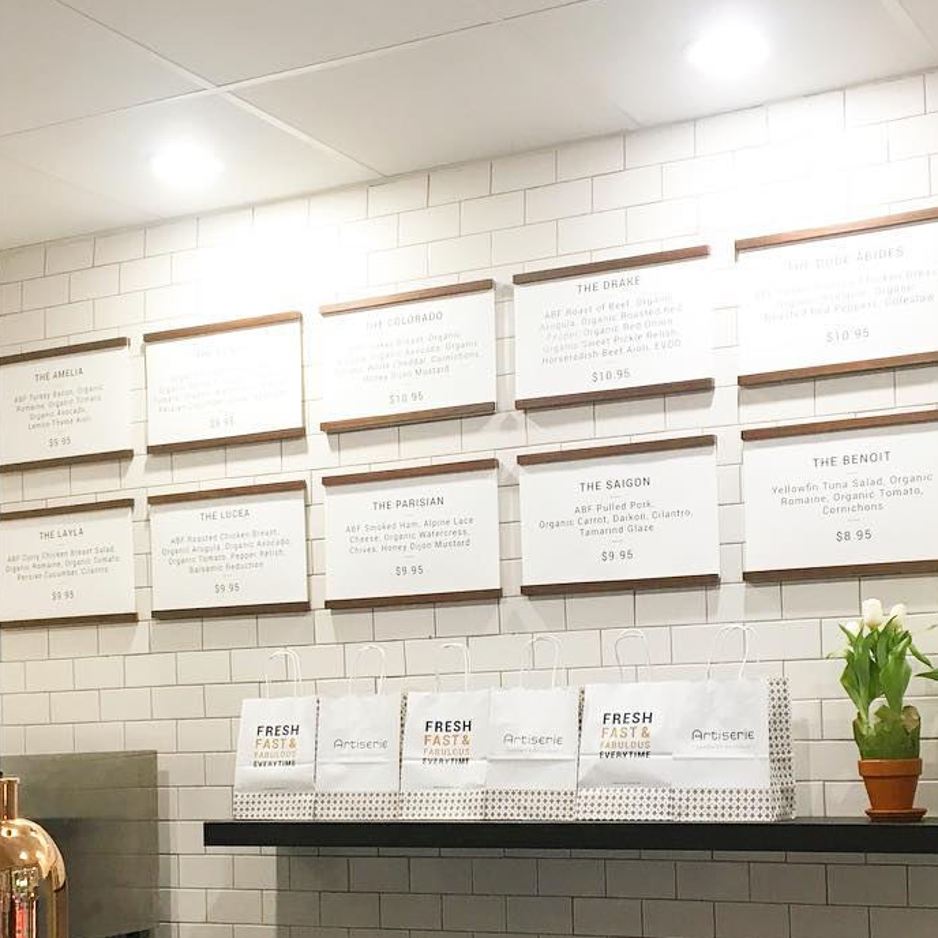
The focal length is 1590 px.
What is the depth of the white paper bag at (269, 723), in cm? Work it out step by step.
Opposite edges: (281, 648), (274, 820)
True size ≈ 36.9 cm
Apparent size = √((281 − 274)² + (820 − 648)²) = 172 px
Distance = focal length × true size / apparent size = 1590 × 36.9 / 172 = 341.1 cm
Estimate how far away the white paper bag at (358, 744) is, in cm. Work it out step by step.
Opposite edges: (363, 646), (355, 820)
True size ≈ 36.5 cm
Apparent size = √((363 − 355)² + (820 − 646)²) = 174 px
Distance = focal length × true size / apparent size = 1590 × 36.5 / 174 = 333.5 cm
